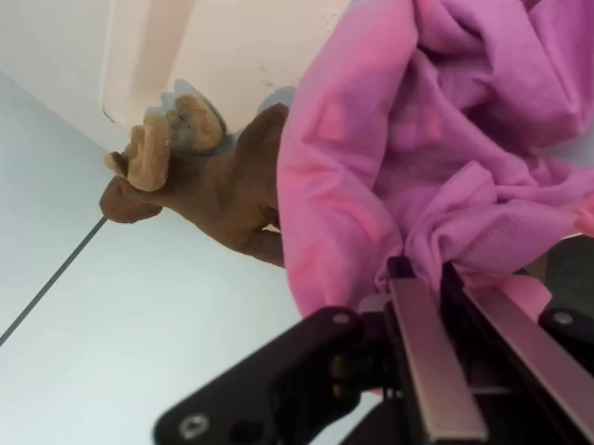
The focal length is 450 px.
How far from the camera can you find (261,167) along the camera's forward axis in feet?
0.82

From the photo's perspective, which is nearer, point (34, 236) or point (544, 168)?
point (544, 168)

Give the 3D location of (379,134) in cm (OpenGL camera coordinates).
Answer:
(3.0, 3.2, -16.2)

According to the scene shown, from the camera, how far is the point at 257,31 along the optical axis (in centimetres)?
23.9

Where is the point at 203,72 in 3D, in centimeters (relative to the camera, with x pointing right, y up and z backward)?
(-5.6, 9.1, -28.0)

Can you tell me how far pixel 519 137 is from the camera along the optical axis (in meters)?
0.18

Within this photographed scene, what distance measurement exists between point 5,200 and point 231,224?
87.0 cm

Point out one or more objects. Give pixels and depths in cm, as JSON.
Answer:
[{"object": "brown toy", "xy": [218, 193], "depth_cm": 27.4}, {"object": "pink cloth", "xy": [410, 155], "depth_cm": 17.9}]

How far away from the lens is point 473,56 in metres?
0.16

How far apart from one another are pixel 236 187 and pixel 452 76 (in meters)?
0.14

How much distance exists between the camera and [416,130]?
17.4cm

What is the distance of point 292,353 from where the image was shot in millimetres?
102

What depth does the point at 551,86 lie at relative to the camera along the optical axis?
15.4cm

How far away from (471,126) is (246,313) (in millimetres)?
992

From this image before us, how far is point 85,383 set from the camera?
93.4 centimetres

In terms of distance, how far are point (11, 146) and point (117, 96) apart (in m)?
0.82

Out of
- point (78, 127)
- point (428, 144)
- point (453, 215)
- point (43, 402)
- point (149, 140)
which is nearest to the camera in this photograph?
point (453, 215)
